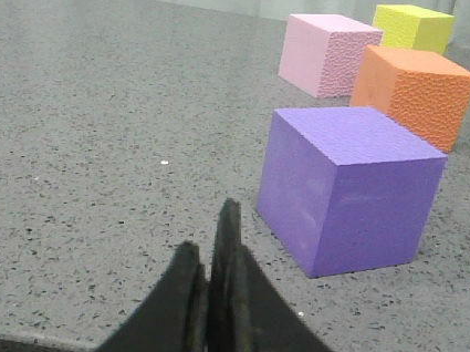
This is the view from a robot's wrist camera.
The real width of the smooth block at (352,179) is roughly 8.2 cm.
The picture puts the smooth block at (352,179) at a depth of 23.1 cm.
